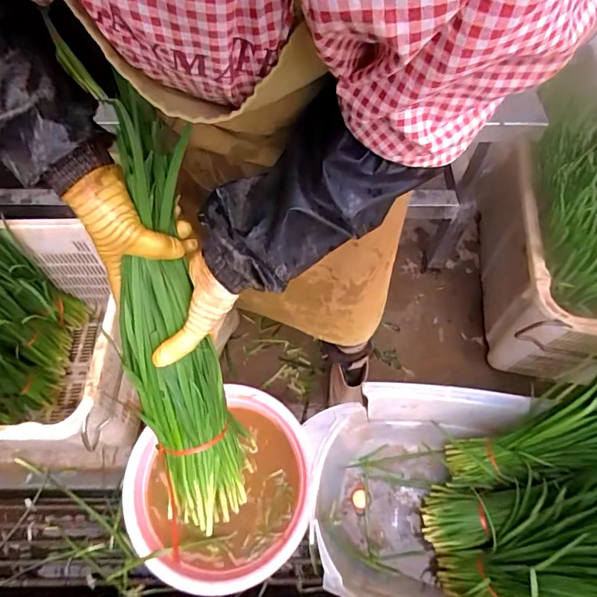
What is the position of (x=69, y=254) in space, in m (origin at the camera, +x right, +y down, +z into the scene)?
(-0.549, -0.106, 0.965)

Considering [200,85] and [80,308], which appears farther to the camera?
[80,308]

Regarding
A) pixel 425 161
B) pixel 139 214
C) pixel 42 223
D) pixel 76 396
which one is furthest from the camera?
pixel 76 396

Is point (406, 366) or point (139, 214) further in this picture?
point (406, 366)

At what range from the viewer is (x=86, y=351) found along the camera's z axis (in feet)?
3.637

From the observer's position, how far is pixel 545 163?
2.955 feet

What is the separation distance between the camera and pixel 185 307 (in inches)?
16.83

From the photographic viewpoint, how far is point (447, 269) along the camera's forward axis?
1.238 meters

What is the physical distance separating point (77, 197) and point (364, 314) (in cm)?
47.9

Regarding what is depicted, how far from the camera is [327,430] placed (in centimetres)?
81.9

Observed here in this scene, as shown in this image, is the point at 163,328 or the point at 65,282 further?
the point at 65,282

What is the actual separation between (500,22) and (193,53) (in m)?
0.141

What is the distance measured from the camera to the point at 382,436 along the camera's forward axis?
3.282ft

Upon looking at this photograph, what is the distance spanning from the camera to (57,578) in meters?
0.884

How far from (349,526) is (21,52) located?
976 mm

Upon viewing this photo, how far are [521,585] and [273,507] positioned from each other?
1.546ft

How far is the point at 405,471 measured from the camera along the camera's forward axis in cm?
96.9

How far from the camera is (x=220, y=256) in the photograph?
0.392 m

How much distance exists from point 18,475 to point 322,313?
0.874 m

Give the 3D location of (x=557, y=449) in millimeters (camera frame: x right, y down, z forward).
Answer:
(515, 300, 799)

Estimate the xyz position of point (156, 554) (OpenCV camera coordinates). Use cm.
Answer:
(-27.2, 49.1, 77.2)

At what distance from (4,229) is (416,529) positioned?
44.88 inches

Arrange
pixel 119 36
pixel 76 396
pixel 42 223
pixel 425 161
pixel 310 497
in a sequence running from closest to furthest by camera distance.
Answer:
pixel 119 36 < pixel 425 161 < pixel 310 497 < pixel 42 223 < pixel 76 396
